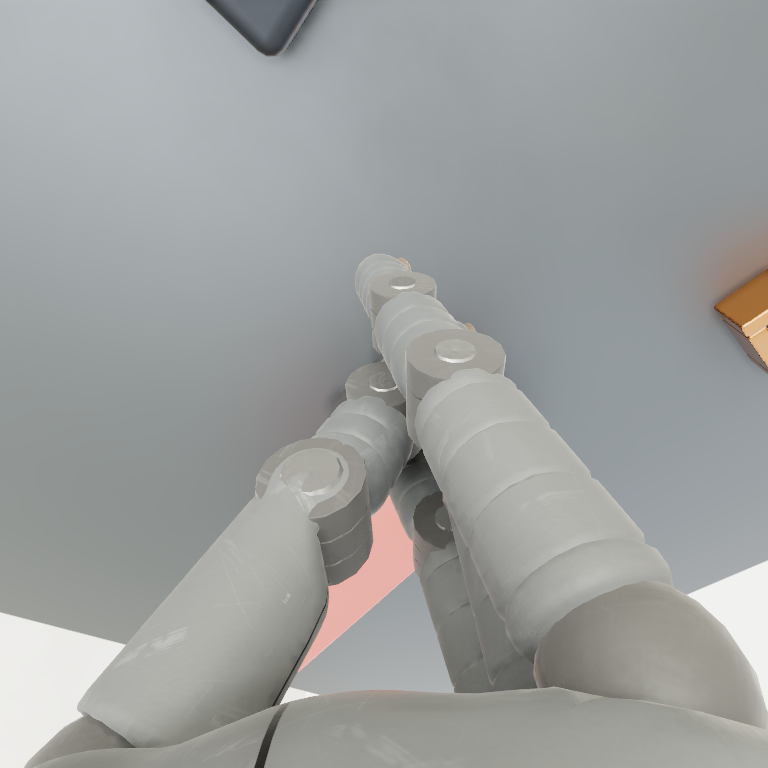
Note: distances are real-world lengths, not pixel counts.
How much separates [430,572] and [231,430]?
11.34 inches

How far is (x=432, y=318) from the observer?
9.0cm

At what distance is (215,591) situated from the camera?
0.07 meters

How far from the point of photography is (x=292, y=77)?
217 mm

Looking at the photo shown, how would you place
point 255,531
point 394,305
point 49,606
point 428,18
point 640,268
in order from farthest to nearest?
point 49,606 → point 640,268 → point 428,18 → point 394,305 → point 255,531

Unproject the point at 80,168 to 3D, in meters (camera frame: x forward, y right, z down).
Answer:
(0.237, -0.161, -0.114)

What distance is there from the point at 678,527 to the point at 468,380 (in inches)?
20.37

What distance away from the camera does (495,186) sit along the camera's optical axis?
25.2 centimetres

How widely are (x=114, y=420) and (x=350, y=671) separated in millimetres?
525

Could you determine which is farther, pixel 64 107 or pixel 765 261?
pixel 765 261

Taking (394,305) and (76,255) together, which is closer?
(394,305)

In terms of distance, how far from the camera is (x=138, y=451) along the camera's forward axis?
364 millimetres

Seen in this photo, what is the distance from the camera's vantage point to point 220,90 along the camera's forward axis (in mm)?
219

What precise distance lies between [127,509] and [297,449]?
0.40 m

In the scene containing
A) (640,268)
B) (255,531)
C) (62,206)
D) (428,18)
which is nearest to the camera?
(255,531)

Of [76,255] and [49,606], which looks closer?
[76,255]

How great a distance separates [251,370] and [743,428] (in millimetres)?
410

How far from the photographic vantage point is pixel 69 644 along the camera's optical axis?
1.54 meters

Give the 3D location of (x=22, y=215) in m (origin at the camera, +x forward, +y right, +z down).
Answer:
(0.249, -0.202, -0.094)

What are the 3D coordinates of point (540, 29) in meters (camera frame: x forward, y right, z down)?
(0.210, 0.074, -0.167)

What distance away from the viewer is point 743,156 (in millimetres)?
249

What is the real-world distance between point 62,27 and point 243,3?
91 millimetres

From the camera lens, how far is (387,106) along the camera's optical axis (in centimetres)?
22.6
